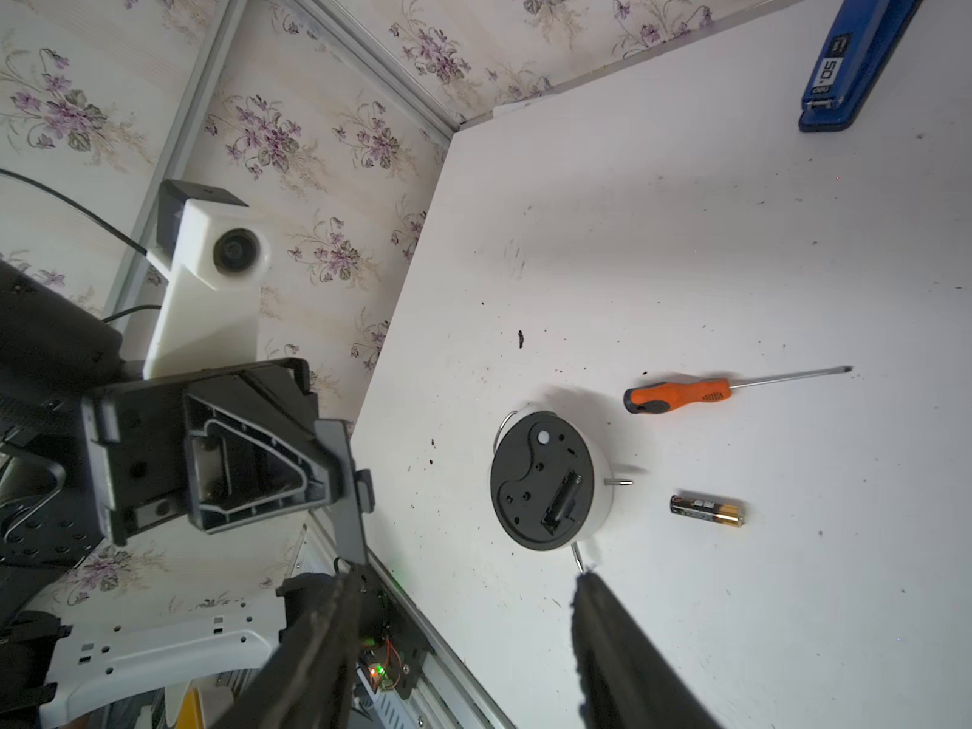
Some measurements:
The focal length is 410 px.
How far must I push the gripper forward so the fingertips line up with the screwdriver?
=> 245 mm
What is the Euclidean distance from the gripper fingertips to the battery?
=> 307 mm
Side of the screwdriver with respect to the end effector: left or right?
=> right
